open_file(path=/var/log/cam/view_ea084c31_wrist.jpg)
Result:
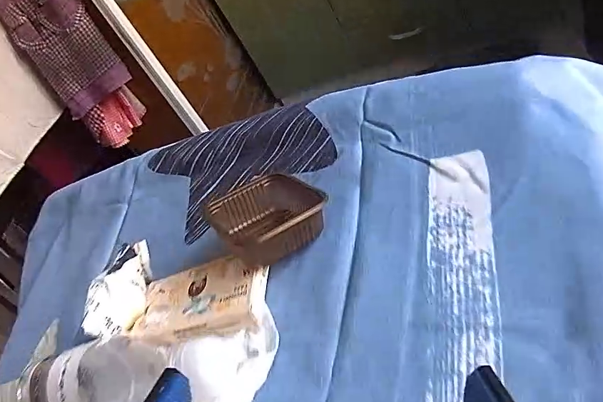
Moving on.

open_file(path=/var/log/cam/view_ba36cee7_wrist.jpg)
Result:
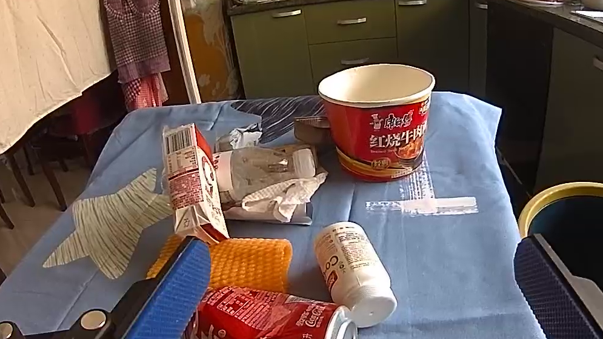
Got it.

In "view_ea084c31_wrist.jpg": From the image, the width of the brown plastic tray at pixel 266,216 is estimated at 7.0 cm.
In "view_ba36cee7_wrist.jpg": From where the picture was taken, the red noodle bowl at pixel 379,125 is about 38.8 cm away.
